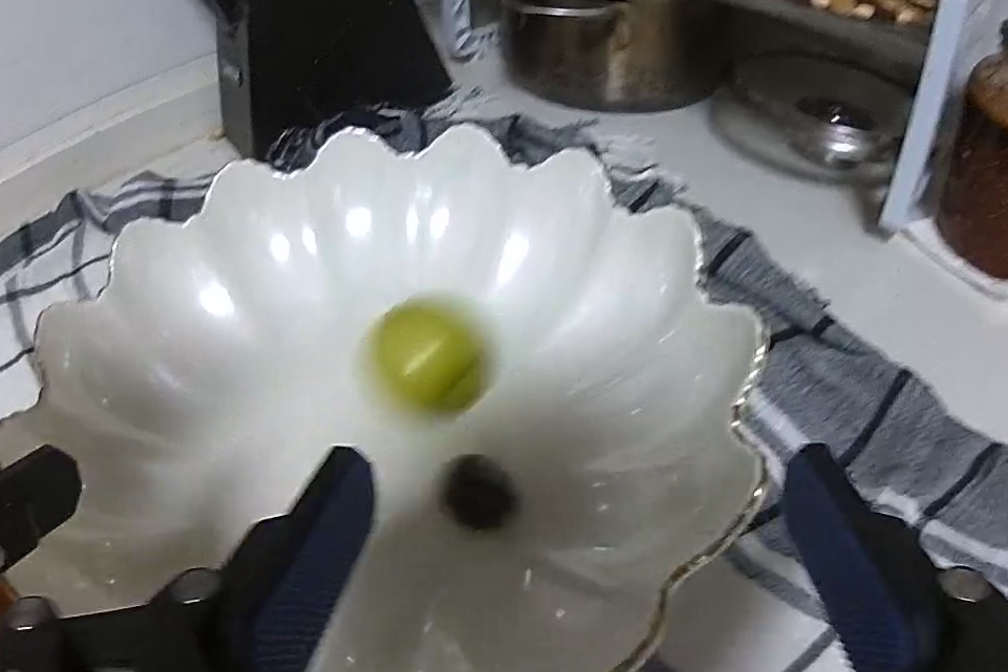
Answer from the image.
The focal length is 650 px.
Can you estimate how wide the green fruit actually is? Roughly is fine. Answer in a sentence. That'd be about 2 inches.
